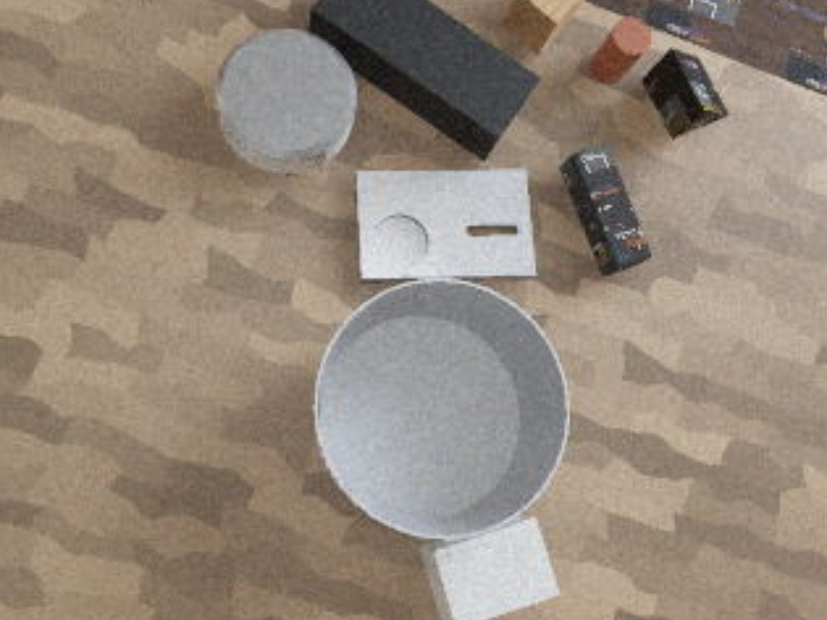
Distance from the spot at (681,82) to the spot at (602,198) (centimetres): 9
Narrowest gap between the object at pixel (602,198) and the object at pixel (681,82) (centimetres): 6
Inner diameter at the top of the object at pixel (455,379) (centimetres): 13
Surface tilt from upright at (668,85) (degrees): 0
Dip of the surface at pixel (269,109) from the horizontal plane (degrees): 0
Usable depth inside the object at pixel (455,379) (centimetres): 7
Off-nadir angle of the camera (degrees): 15
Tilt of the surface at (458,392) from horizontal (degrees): 0
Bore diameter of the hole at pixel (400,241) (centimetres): 3
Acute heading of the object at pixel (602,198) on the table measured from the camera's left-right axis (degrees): 70
